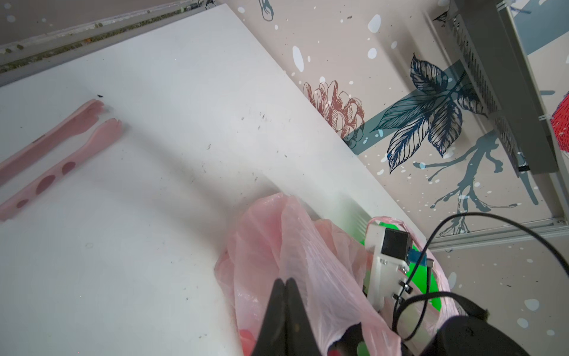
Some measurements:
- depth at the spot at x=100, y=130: 21.1 cm.
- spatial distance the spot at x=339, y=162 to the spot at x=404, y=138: 23.6 cm.
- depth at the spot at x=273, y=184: 40.2 cm.
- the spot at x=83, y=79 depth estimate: 25.3 cm.
